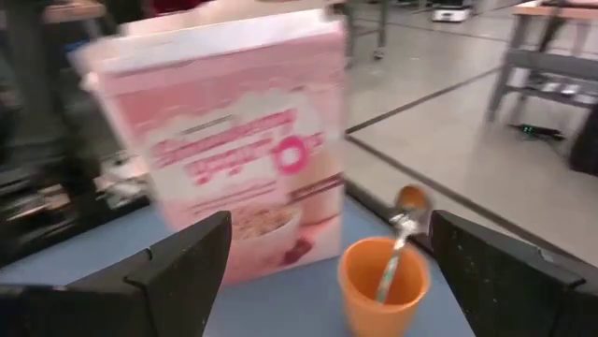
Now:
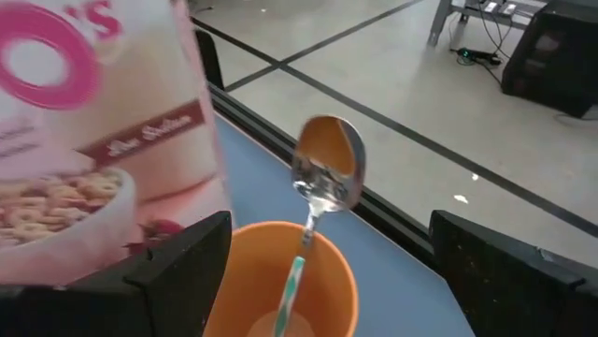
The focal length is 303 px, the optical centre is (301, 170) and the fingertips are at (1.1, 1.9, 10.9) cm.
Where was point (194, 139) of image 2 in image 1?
[333, 192]
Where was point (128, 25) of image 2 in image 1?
[324, 141]
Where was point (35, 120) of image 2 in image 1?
[279, 178]
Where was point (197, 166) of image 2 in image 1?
[331, 207]
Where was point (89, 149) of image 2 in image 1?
[291, 193]
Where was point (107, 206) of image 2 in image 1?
[286, 224]
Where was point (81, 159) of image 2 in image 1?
[287, 198]
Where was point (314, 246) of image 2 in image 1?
[402, 254]
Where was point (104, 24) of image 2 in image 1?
[316, 141]
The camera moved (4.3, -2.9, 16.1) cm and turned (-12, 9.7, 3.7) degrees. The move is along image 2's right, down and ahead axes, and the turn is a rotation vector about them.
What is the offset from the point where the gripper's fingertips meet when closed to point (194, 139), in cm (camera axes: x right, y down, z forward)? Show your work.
In image 1: (333, 192)
Lens distortion: small
Without the rotation = (333, 192) rotated by (12, -9.7, -3.7) degrees = (281, 128)
Disparity in x = 281 - 194 = 87 px
Pixels from centre = 281 - 301 = -20 px
Depth = (focal length * move right - pixels from centre * move ahead) / disparity = (303 * 4.3 - (-20) * 16.1) / 87 = (1302.9 - (-322)) / 87 = 1624.9 / 87 = 18.7 cm
Right of the camera = (x - centre x) * depth / focal length = (194 - 301) * 18.7 / 303 = -6.6 cm
Down from the camera = (y - centre y) * depth / focal length = (139 - 170) * 18.7 / 303 = -1.9 cm
From the fingertips = (right, down, depth) - fingertips = (-6.6, -1.9, 18.7) - (1.1, 1.9, 10.9) = (-7.7, -3.8, 7.8) cm
Would closing now pinch that exact spot? no
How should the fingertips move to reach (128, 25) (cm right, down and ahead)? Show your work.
In image 1: (324, 141)
Lens distortion: small
Without the rotation = (324, 141) rotated by (12, -9.7, -3.7) degrees = (268, 75)
Disparity in x = 268 - 128 = 140 px
Pixels from centre = 268 - 301 = -33 px
Depth = (focal length * move right - pixels from centre * move ahead) / disparity = (303 * 4.3 - (-33) * 16.1) / 140 = (1302.9 - (-531.3)) / 140 = 1834.2 / 140 = 13.1 cm
Right of the camera = (x - centre x) * depth / focal length = (128 - 301) * 13.1 / 303 = -7.5 cm
Down from the camera = (y - centre y) * depth / focal length = (25 - 170) * 13.1 / 303 = -6.3 cm
From the fingertips = (right, down, depth) - fingertips = (-7.5, -6.3, 13.1) - (1.1, 1.9, 10.9) = (-8.6, -8.2, 2.2) cm
Would closing now pinch that exact spot? no
